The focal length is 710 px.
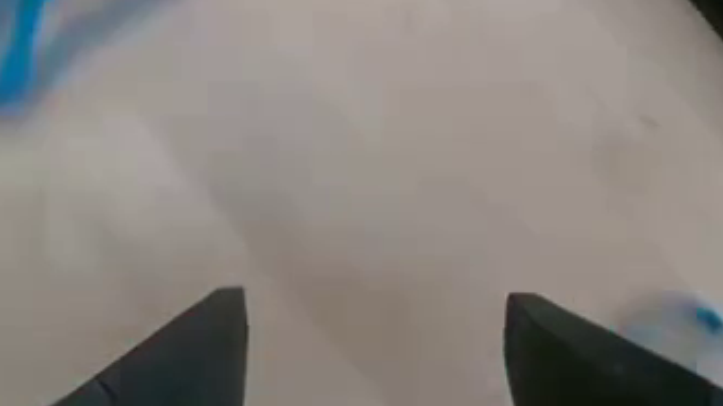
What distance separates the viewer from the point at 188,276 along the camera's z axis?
0.645ft

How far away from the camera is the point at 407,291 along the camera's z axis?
0.684 ft

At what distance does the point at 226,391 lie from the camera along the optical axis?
8.9 cm

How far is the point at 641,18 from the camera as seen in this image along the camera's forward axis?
0.23 meters

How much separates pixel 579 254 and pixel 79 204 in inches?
5.81

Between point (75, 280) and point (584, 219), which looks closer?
point (75, 280)

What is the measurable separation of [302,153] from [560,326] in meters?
0.12

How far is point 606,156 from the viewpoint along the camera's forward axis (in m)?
0.22

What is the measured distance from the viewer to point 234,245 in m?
0.20

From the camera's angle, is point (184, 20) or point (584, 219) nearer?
point (184, 20)

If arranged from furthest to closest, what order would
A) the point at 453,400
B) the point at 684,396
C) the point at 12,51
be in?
the point at 453,400 → the point at 12,51 → the point at 684,396

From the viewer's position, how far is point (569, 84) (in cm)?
22.1

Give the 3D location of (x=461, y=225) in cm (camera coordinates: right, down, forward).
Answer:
(2.9, 0.7, 21.3)

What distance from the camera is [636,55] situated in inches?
8.89

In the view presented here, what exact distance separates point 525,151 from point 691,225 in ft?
0.19

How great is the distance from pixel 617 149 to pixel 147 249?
0.14 metres

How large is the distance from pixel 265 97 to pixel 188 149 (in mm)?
27

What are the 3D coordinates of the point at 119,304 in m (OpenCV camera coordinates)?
(-0.068, 0.028, 0.193)

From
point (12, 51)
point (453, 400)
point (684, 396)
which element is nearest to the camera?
point (684, 396)

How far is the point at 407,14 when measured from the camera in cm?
21.2

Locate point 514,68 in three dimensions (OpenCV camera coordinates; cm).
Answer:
(4.6, -4.1, 21.8)

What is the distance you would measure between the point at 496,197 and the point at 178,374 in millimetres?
155
